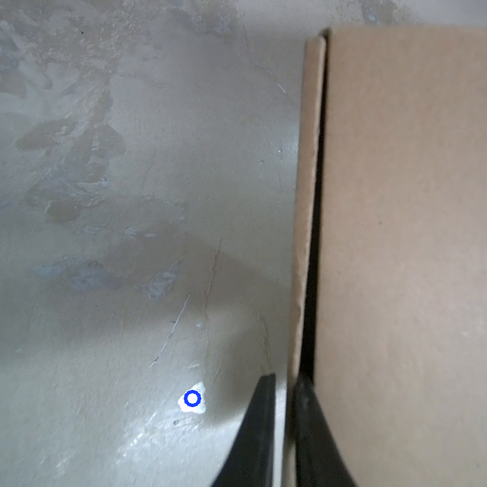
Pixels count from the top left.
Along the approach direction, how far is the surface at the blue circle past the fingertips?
4.8 centimeters
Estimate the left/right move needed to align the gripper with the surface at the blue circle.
left: 5.5 centimeters
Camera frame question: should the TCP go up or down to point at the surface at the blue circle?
down
